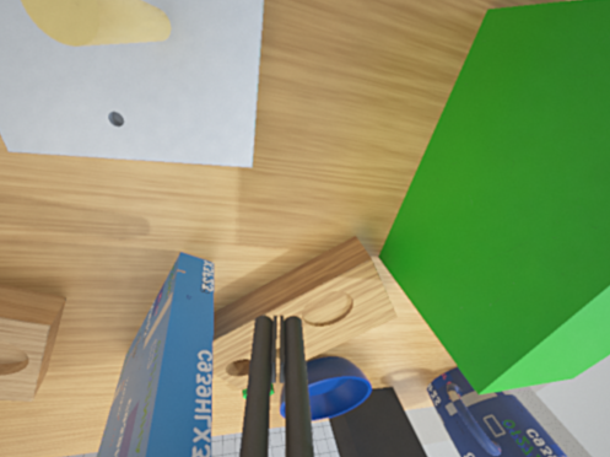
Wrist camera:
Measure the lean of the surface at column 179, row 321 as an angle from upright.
0°
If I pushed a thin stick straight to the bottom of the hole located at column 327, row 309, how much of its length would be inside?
3 mm
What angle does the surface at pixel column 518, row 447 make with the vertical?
0°
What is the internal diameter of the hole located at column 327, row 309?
34 mm
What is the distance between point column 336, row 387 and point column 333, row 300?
170 mm
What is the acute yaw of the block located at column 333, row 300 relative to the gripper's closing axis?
30°
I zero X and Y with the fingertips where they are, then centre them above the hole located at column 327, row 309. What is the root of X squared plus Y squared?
56 mm
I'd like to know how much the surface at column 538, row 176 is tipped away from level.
90°
